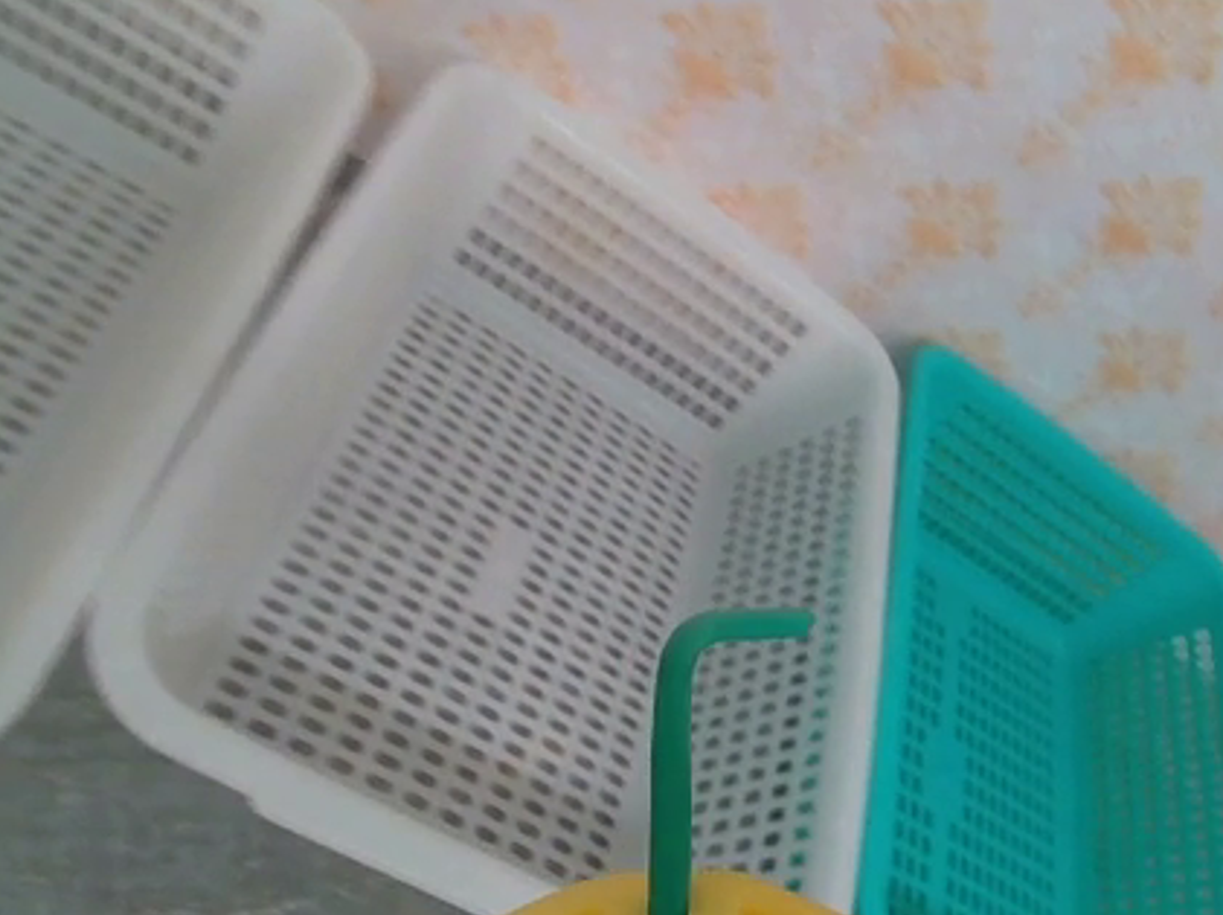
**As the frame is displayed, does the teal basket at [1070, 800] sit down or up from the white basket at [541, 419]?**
Down.

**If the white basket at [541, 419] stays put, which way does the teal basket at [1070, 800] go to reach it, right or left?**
Left.

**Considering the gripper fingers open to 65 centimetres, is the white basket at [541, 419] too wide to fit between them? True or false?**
False.

